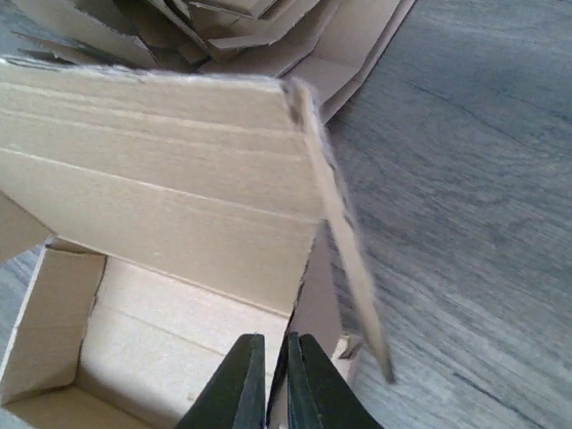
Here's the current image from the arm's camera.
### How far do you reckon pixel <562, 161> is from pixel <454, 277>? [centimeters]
8.9 centimeters

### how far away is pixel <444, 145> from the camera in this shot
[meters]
0.247 meters

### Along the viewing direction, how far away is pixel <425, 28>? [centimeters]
27.2 centimeters

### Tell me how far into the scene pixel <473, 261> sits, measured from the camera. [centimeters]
22.5 centimeters

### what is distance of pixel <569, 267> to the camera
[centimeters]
21.3 centimeters

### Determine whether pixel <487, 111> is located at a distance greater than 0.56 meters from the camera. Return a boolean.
false

